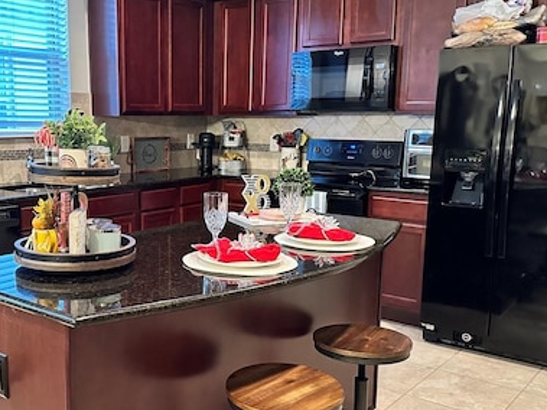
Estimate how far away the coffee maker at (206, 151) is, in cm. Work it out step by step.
Endpoints: (207, 131), (203, 176)
Real size ≈ 40.1 cm
Apparent size = sqrt((207 - 203)^2 + (176 - 131)^2) = 45 px
Focal length ≈ 630 px
Depth = focal length * real size / apparent size = 630 * 40.1 / 45 = 561.4 cm
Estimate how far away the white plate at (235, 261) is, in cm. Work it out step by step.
Endpoints: (190, 254), (288, 256)
Real size ≈ 30.9 cm
Apparent size = sqrt((288 - 190)^2 + (256 - 254)^2) = 98 px
Depth = focal length * real size / apparent size = 630 * 30.9 / 98 = 198.6 cm
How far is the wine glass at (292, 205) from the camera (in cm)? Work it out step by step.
Endpoints: (282, 182), (287, 228)
Real size ≈ 18.9 cm
Apparent size = sqrt((287 - 282)^2 + (228 - 182)^2) = 46 px
Depth = focal length * real size / apparent size = 630 * 18.9 / 46 = 258.8 cm
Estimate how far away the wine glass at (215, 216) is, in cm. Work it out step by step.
Endpoints: (214, 191), (214, 241)
Real size ≈ 17.8 cm
Apparent size = 241 - 191 = 50 px
Depth = focal length * real size / apparent size = 630 * 17.8 / 50 = 224.3 cm
